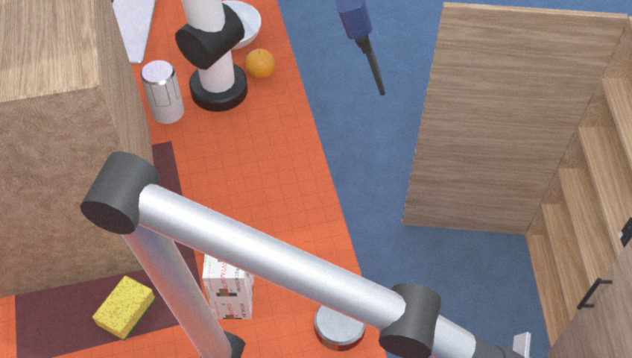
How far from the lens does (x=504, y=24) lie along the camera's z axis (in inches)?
56.43

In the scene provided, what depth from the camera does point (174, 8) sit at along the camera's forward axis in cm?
159.9

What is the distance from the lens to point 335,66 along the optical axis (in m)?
2.498

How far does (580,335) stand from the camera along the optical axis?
1.623 meters

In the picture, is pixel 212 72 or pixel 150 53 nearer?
pixel 212 72

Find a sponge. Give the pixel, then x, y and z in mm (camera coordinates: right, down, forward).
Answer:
(124,308), at (-314, 211, 1118)

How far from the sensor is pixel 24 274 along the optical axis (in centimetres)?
112.6

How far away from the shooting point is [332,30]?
8.566 ft

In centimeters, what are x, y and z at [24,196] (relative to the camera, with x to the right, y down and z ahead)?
(-41.2, 2.5, 96.9)

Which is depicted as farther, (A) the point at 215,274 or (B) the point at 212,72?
(B) the point at 212,72

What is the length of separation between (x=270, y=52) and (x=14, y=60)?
721 millimetres

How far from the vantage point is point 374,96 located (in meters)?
2.413

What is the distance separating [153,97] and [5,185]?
434 mm

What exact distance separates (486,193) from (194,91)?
0.925m

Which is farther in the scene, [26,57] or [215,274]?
[215,274]

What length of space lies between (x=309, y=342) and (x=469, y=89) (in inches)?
30.27

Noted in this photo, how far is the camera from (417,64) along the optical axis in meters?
2.505

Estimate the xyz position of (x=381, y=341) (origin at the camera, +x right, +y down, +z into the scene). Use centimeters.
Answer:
(6.6, 16.3, 68.6)
